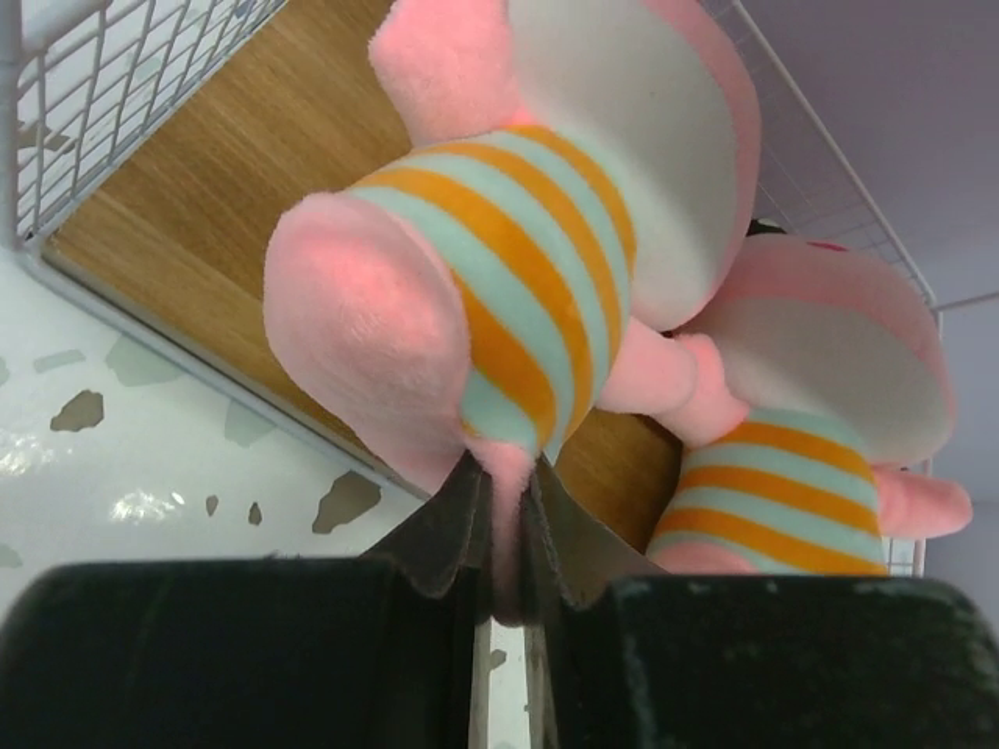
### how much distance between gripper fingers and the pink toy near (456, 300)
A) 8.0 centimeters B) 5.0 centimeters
B

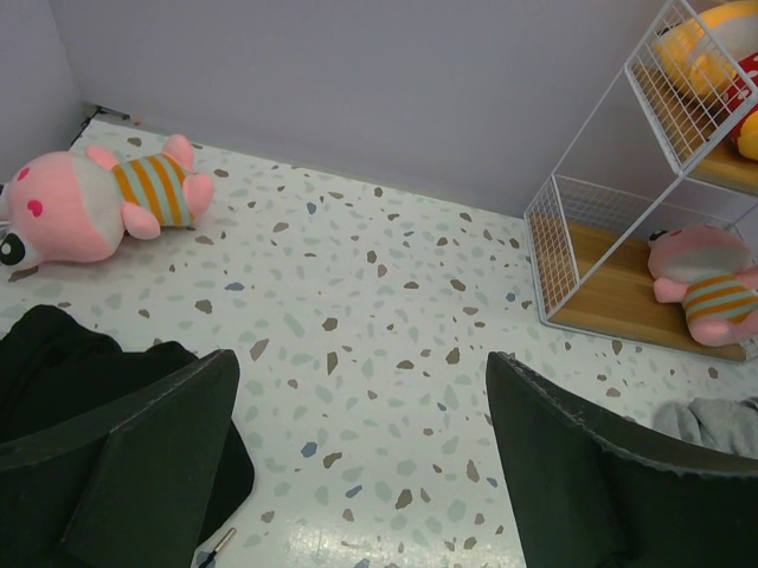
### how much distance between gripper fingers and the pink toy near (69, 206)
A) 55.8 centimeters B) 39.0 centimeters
B

